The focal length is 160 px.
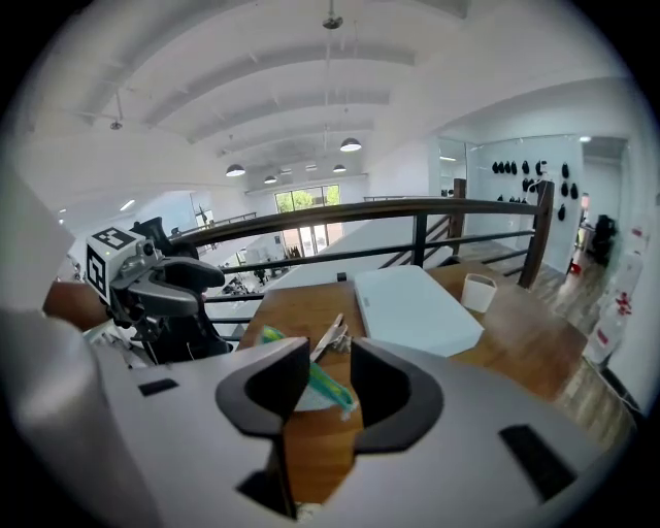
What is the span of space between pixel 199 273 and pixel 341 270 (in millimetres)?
2305

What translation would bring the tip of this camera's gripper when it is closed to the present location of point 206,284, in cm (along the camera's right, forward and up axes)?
(-17.0, 8.3, 1.8)

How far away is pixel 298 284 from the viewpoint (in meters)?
2.539

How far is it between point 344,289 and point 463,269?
544 mm

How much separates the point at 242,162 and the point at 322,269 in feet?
18.805

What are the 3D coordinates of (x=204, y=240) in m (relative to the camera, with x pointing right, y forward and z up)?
(-0.621, 0.650, 0.095)

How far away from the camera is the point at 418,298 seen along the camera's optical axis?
364 mm

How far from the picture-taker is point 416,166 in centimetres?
306.0

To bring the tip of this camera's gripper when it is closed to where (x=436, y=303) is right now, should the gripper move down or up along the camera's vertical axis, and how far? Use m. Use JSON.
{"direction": "down", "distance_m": 0.056}

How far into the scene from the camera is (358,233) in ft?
7.462

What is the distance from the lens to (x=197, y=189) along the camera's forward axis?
159.11 inches

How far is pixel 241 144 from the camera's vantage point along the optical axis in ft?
13.258

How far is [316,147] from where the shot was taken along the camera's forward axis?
517.8 centimetres

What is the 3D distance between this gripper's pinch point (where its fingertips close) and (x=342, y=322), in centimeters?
33.8

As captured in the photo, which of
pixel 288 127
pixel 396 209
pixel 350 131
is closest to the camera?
pixel 396 209

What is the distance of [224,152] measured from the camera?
408.1 centimetres

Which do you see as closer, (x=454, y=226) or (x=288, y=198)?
(x=454, y=226)

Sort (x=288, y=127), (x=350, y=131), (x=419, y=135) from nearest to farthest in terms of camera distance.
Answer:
(x=419, y=135) < (x=288, y=127) < (x=350, y=131)

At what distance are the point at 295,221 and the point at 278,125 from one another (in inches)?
195.09

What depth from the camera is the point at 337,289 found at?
1.891 feet

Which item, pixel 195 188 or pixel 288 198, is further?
pixel 288 198

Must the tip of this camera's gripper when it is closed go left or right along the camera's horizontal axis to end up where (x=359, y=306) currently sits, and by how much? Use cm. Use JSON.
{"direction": "right", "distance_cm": 10.0}

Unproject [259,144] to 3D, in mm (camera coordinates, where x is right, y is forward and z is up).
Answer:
(-2342, 4250, 3864)

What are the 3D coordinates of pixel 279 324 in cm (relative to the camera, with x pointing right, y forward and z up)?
(-14.8, 43.5, -19.5)

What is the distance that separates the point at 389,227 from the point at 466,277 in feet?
6.456
